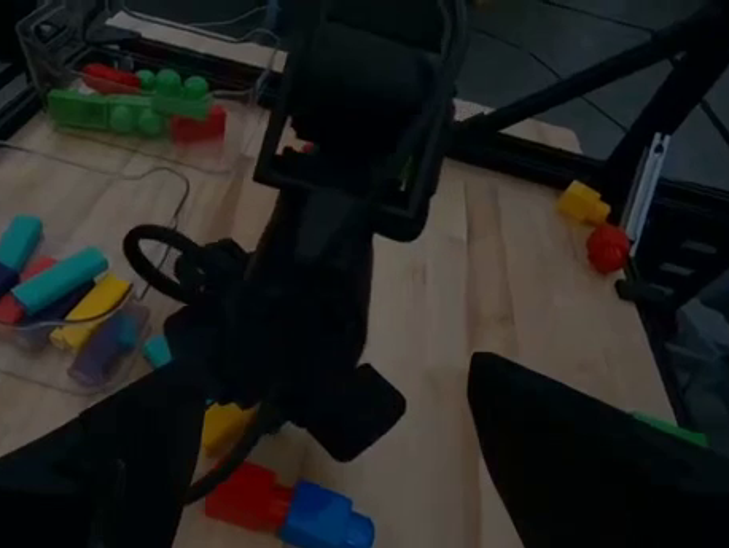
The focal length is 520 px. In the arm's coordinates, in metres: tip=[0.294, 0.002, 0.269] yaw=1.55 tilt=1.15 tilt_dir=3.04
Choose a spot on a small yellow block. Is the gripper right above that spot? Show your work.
Small yellow block: pixel (225, 421)
Where the gripper would land: below the image
Gap right in the image ≈ -0.018 m
Gap up in the image ≈ 0.136 m
Image right, in the arm's axes = (cos(yaw), sin(yaw)) = (cos(1.55), sin(1.55)) = (0.021, 1.000)
Image up, in the arm's axes = (-sin(yaw), cos(yaw)) = (-1.000, 0.021)
Move = gap right * image right + gap up * image up = -0.018 * (0.021, 1.000) + 0.136 * (-1.000, 0.021) = (-0.136, -0.015) m
New position = tip + move = (0.294, 0.002) + (-0.136, -0.015) = (0.158, -0.013) m
Distance to move = sqrt((-0.136)^2 + (-0.015)^2) = 0.137 m
Lined up (within 0.02 m)? 0.137 >= 0.02, so no
